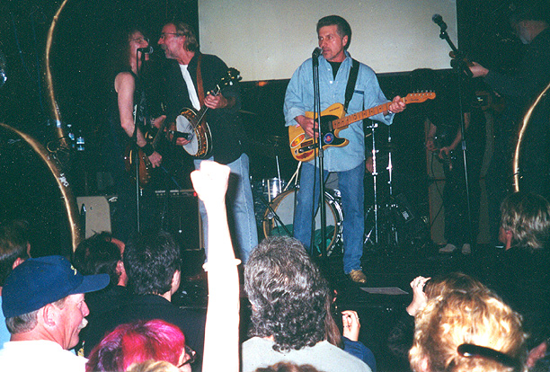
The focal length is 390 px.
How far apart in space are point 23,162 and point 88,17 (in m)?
1.97

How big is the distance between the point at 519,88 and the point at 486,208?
3136mm

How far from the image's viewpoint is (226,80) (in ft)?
11.8

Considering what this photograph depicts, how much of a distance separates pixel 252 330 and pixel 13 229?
1.76 meters

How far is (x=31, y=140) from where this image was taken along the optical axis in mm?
3811

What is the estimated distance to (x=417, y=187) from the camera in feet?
22.7

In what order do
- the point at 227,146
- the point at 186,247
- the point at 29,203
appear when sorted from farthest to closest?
the point at 186,247 → the point at 29,203 → the point at 227,146

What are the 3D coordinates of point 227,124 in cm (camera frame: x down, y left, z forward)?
(-60, 46, 379)

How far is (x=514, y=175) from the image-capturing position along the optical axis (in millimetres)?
3725

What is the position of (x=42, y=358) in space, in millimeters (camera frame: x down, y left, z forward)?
(619, 836, 1401)

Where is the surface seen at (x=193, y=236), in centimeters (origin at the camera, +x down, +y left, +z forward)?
(73, 117, 559)

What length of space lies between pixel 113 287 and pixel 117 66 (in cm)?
267

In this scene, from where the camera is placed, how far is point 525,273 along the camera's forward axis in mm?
2002

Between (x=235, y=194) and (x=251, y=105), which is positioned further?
(x=251, y=105)

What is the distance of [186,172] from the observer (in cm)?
688

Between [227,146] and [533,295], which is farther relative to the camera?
[227,146]

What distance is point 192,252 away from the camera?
537cm

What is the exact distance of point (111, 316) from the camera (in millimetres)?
1875

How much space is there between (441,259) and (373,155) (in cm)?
174

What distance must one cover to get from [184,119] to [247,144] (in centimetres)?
66

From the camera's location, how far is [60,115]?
12.9 ft

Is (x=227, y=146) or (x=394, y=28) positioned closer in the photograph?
(x=227, y=146)

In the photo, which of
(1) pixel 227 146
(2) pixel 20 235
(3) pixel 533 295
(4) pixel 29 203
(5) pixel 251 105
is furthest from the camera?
(5) pixel 251 105
